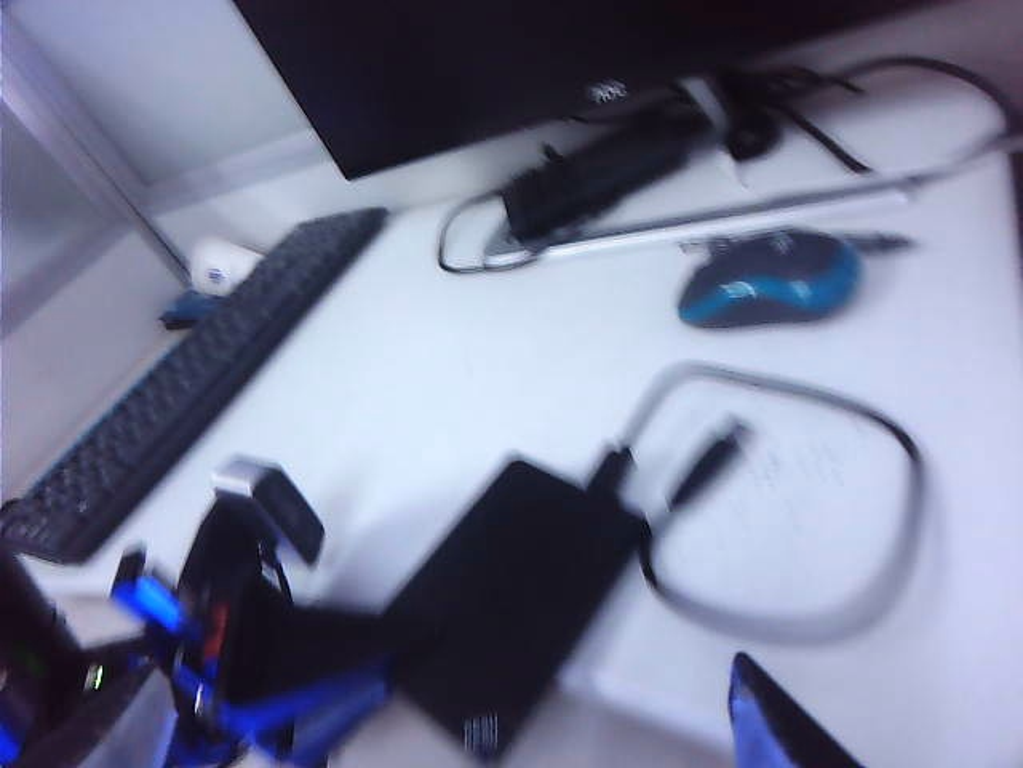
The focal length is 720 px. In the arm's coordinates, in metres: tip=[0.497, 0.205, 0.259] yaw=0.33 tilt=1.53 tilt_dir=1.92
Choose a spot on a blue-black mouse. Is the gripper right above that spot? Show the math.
Blue-black mouse: pixel (793, 276)
Going straight down, the gripper lands: below the image
Offset right in the image ≈ 0.097 m
Offset up in the image ≈ 0.277 m
Image right, in the arm's axes = (cos(yaw), sin(yaw)) = (cos(0.33), sin(0.33)) = (0.946, 0.324)
Image up, in the arm's axes = (-sin(yaw), cos(yaw)) = (-0.324, 0.946)
Move = offset right * image right + offset up * image up = 0.097 * (0.946, 0.324) + 0.277 * (-0.324, 0.946) = (0.002, 0.293) m
Goal = tip + move = (0.497, 0.205) + (0.002, 0.293) = (0.499, 0.498) m
Distance to move = sqrt(0.002^2 + 0.293^2) = 0.293 m
Lined up (within 0.02 m)? 0.293 >= 0.02, so no
